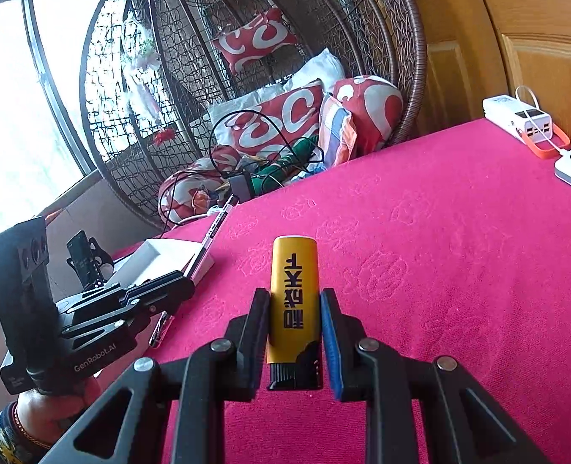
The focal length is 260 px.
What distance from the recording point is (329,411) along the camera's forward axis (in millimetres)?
158

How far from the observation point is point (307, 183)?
0.479 meters

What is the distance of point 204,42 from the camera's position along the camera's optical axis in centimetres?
83.3

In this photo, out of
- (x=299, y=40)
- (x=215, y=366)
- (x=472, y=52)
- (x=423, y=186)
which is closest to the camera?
(x=215, y=366)

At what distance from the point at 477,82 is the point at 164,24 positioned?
106.2cm

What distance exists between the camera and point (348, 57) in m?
0.748

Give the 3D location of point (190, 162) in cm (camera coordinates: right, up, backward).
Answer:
(-36.6, 26.6, -92.7)

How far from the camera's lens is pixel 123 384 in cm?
5.5

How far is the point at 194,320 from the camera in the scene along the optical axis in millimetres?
318

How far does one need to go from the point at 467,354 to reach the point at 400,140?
411mm

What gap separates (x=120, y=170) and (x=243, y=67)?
2.098 ft

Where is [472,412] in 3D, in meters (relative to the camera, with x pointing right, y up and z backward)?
(0.051, -0.051, -0.045)

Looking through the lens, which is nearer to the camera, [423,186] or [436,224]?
[436,224]

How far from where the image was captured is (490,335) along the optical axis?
0.440 feet

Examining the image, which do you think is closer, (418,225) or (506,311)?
(506,311)

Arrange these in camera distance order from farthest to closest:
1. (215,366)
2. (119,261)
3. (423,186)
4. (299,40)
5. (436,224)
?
(299,40) > (119,261) > (423,186) > (436,224) > (215,366)

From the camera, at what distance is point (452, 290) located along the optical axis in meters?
0.184

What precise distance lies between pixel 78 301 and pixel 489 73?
71.5cm

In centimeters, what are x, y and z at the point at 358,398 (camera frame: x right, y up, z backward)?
(2.1, -4.9, -6.3)

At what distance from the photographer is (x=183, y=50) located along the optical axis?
820mm

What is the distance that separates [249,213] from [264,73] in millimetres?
797

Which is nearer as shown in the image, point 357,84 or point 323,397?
point 323,397

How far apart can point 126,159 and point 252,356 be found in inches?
34.61
